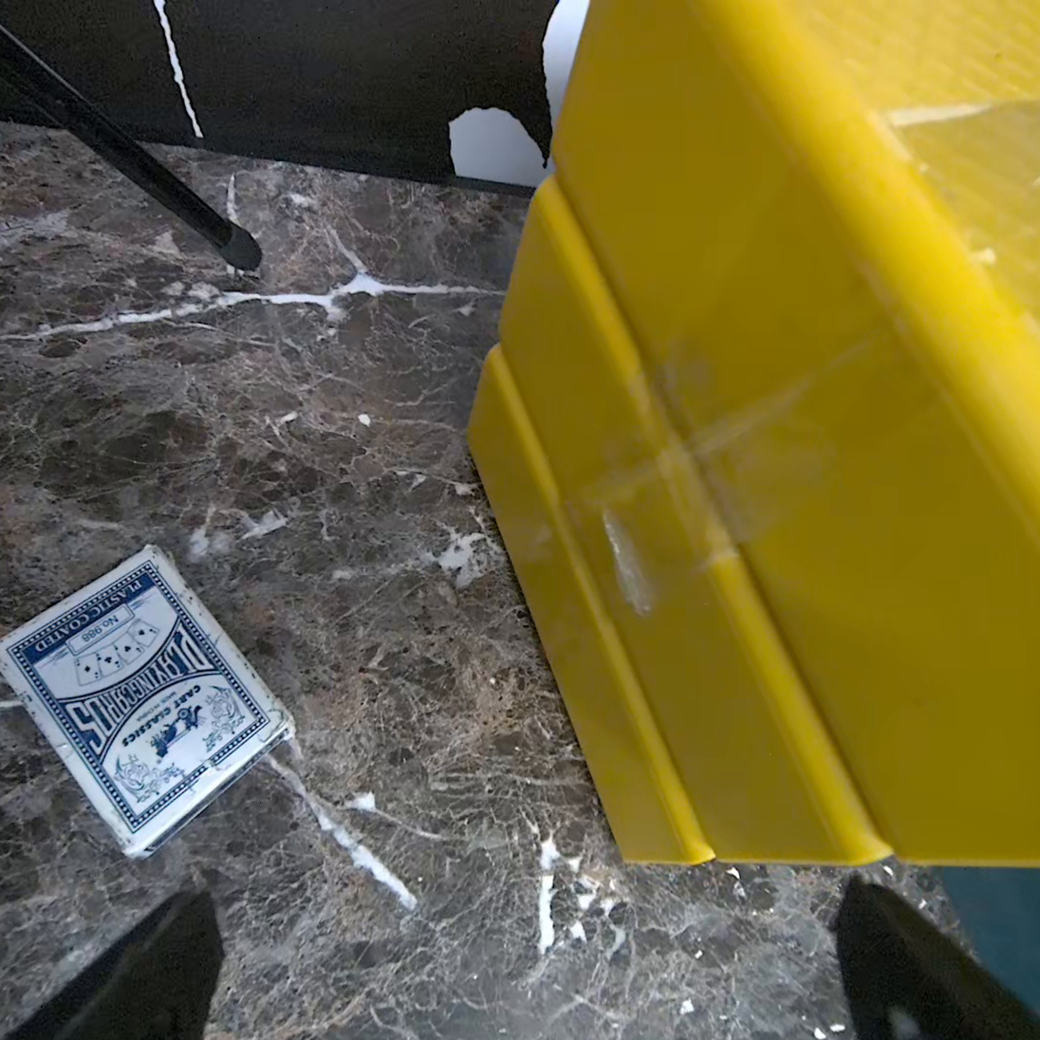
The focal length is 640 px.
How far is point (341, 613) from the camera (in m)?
0.287
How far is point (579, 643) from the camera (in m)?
0.260
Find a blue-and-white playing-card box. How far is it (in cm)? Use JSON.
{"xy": [157, 714], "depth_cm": 23.7}
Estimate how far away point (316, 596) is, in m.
0.288
